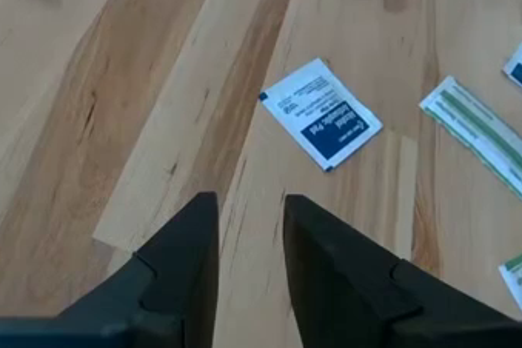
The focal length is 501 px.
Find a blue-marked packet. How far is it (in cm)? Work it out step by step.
Location: (319, 113)
Edge pixels: (288, 75), (355, 149)
Apparent size = √((355 - 288)² + (149 - 75)²) = 100 px
Physical size ≈ 5.1 cm
Distance from the camera = focal length × physical size / apparent size = 501 × 5.1 / 100 = 25.6 cm
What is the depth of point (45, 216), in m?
0.185
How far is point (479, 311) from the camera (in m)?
0.060
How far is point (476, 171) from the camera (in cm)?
26.2
